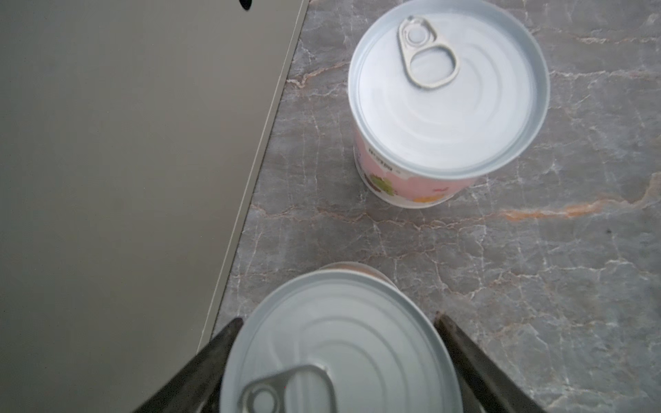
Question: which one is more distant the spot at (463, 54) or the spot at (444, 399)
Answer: the spot at (463, 54)

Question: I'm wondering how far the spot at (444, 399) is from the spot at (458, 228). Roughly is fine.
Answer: ~9 cm

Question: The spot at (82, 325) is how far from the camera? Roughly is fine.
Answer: ~7 cm

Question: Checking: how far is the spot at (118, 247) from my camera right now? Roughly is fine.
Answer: ~8 cm

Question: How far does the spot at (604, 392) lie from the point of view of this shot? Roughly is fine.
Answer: ~12 cm

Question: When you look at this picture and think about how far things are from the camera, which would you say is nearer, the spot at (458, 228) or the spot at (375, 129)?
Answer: the spot at (375, 129)

